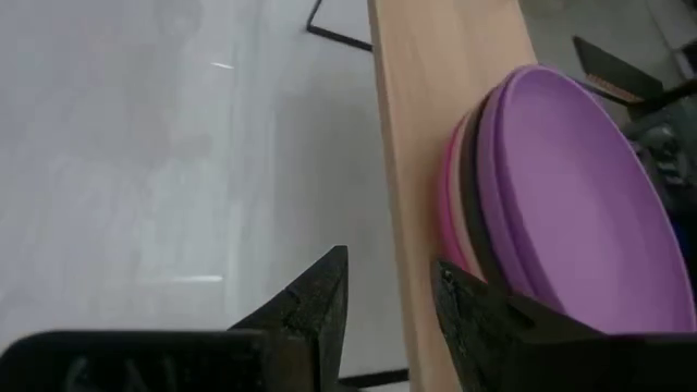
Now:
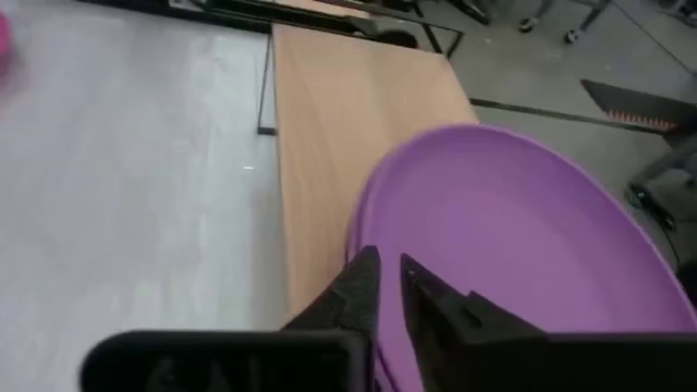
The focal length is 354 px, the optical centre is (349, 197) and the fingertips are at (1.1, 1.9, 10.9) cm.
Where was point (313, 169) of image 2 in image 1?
[409, 80]
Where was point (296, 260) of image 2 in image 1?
[403, 172]
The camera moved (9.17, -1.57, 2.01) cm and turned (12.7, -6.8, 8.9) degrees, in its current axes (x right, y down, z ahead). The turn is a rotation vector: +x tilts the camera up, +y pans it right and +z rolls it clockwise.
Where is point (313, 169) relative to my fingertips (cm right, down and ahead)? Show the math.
Same point in image 1: (409, 80)
Lens distortion: small
With the camera's turn undone = (409, 80) rotated by (-12.7, 6.8, -8.9) degrees = (437, 150)
Disparity in x = 437 - 313 = 124 px
Pixels from centre = 437 - 349 = 88 px
Depth = (focal length × move right - pixels from centre × move ahead) / disparity = (354 × 9.17 - 88 × 2.01) / 124 = (3246.18 - 176.88) / 124 = 3069.3 / 124 = 24.8 cm
Right of the camera = (x - centre x) × depth / focal length = (313 - 349) × 24.8 / 354 = -2.5 cm
Down from the camera = (y - centre y) × depth / focal length = (169 - 197) × 24.8 / 354 = -2.0 cm
Offset = (right, down, depth) - fingertips = (-2.5, -2.0, 24.8) - (1.1, 1.9, 10.9) = (-3.6, -3.9, 13.9) cm
Between the fingers? no
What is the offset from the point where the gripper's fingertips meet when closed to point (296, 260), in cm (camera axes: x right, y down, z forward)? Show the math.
Same point in image 1: (403, 172)
Lens distortion: small
With the camera's turn undone = (403, 172) rotated by (-12.7, 6.8, -8.9) degrees = (449, 239)
Disparity in x = 449 - 296 = 153 px
Pixels from centre = 449 - 349 = 100 px
Depth = (focal length × move right - pixels from centre × move ahead) / disparity = (354 × 9.17 - 100 × 2.01) / 153 = (3246.18 - 201) / 153 = 3045.18 / 153 = 19.9 cm
Right of the camera = (x - centre x) × depth / focal length = (296 - 349) × 19.9 / 354 = -3.0 cm
Down from the camera = (y - centre y) × depth / focal length = (260 - 197) × 19.9 / 354 = 3.5 cm
Offset = (right, down, depth) - fingertips = (-3.0, 3.5, 19.9) - (1.1, 1.9, 10.9) = (-4.1, 1.6, 9.0) cm
Between the fingers? no
